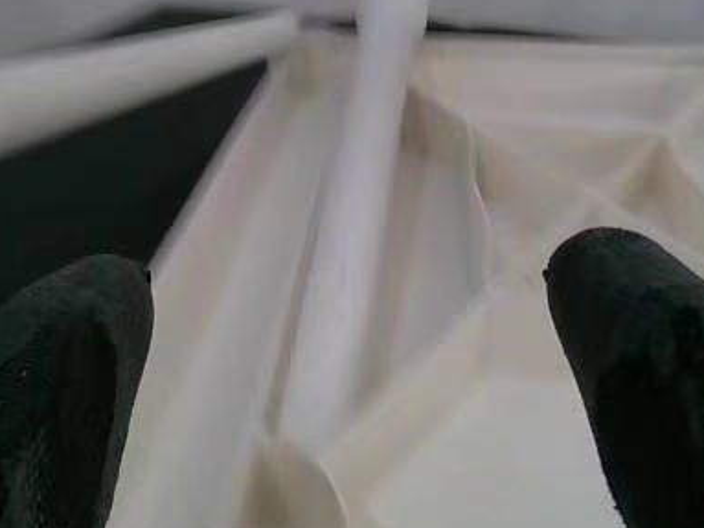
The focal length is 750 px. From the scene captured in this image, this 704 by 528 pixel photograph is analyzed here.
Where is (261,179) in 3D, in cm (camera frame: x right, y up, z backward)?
(-4.4, 4.1, -35.4)

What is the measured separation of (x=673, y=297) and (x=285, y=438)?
13.6 cm

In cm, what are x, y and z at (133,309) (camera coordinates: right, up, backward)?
(-2.7, -0.6, -9.2)

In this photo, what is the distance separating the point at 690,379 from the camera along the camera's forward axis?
0.073 metres

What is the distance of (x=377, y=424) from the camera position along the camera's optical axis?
21.5 centimetres

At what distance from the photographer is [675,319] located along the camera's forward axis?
0.250 feet

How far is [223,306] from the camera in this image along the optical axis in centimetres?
26.5

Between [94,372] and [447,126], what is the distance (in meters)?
0.355

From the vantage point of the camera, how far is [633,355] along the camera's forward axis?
0.082 meters

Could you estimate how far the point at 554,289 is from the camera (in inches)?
4.13

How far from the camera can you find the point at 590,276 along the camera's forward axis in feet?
0.309

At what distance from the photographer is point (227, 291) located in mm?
272

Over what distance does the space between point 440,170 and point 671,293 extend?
1.059 ft

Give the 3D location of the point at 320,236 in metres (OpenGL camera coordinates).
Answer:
(-0.012, 0.011, -0.285)

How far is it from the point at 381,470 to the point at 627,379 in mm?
140

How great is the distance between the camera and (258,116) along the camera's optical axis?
0.403 meters

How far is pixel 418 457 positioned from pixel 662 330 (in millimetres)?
158
